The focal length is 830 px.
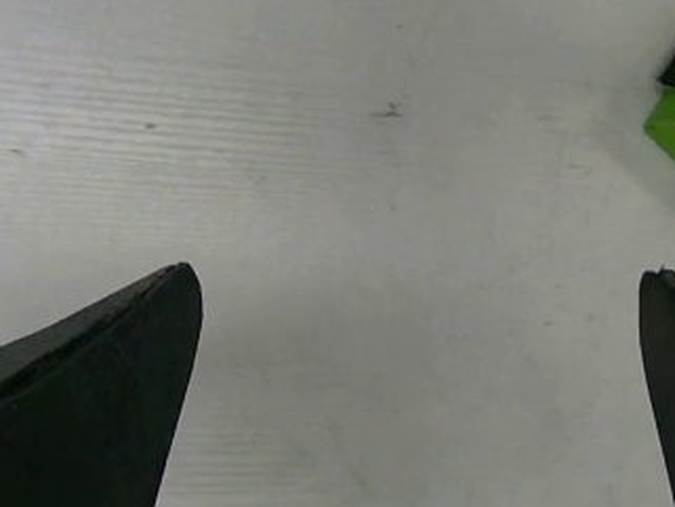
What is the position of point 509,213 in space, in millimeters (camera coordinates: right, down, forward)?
(86, -20, 403)

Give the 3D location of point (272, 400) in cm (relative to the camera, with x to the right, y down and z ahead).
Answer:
(-2.7, 6.4, 37.9)

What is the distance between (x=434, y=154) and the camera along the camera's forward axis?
0.392 metres

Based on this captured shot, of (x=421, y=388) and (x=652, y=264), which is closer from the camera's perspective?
(x=421, y=388)

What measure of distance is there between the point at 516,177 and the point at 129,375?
308 millimetres

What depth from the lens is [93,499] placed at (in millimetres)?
113

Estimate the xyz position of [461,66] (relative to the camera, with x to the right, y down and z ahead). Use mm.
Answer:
(60, -91, 393)

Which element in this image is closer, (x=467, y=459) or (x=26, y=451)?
(x=26, y=451)

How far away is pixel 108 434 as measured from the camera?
0.116m

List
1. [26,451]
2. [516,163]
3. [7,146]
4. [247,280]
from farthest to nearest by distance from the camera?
[516,163], [247,280], [7,146], [26,451]

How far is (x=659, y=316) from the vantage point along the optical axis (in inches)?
5.18

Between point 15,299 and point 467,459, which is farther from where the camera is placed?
point 467,459

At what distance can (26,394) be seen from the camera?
0.095 meters

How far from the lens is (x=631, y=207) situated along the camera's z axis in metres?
0.420

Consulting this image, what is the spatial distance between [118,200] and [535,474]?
23.7cm

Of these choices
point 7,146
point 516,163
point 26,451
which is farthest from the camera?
point 516,163

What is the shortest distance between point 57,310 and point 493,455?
210 millimetres

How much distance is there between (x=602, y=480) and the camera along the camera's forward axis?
422mm

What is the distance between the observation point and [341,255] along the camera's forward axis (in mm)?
383

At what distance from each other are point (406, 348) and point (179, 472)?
11.2 centimetres

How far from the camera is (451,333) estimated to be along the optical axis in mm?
398

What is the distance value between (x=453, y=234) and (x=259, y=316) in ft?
0.323

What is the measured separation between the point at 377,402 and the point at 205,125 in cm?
14.8
